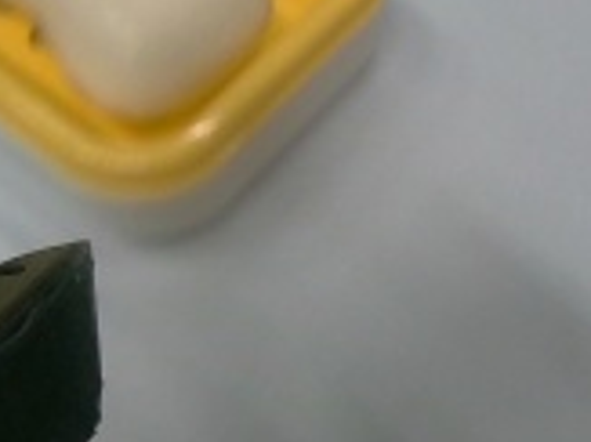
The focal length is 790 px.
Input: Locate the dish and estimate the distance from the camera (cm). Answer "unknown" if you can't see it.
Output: (320, 19), 17.4cm
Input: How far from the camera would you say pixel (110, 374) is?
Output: 17.4cm.
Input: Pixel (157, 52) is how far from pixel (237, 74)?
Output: 1.9cm.
